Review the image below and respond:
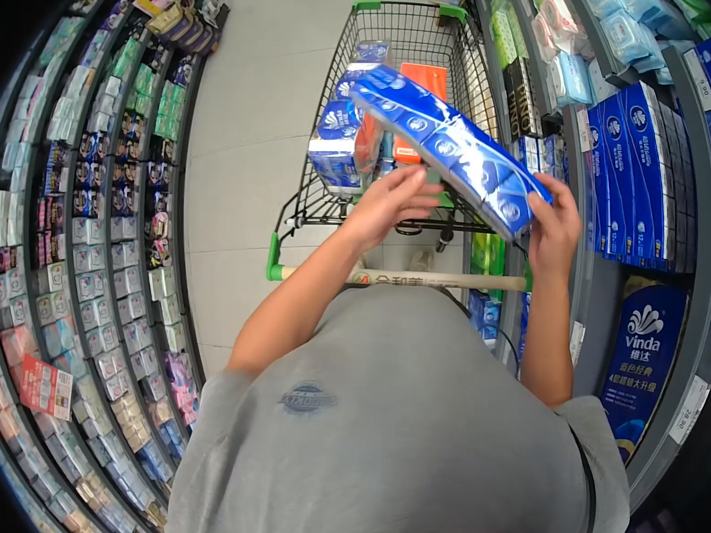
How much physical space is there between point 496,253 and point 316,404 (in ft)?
3.28

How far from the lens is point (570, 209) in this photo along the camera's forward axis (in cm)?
25.4

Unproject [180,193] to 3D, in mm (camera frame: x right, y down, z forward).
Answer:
(-1104, -470, 1455)

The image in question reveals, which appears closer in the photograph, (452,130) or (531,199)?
(531,199)

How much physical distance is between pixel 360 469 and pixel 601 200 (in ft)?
2.02

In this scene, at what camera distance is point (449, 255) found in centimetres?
139.1

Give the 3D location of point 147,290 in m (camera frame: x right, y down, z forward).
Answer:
(-1.134, 0.108, 1.196)

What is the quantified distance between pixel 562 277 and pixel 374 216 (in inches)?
9.67

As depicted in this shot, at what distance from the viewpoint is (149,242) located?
126.7 cm

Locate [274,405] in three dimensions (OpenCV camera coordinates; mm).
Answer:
(-71, 116, 209)

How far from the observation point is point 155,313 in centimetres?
128.0

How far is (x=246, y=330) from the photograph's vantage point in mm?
334

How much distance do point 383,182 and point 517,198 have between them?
0.572 ft

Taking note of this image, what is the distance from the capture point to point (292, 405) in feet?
0.68

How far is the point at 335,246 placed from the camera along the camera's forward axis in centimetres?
34.2

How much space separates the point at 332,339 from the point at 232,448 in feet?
0.58

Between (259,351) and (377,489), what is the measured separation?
0.753 ft

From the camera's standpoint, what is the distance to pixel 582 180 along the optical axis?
443mm

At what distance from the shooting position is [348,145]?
0.56 meters
